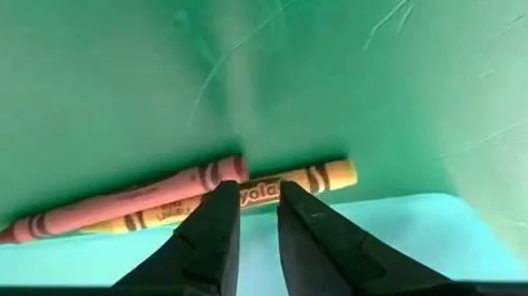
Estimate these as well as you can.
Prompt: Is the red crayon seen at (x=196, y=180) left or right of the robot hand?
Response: left

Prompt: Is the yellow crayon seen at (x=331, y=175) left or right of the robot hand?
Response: right

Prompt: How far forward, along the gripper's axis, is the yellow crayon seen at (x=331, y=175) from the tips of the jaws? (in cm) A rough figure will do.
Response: 2

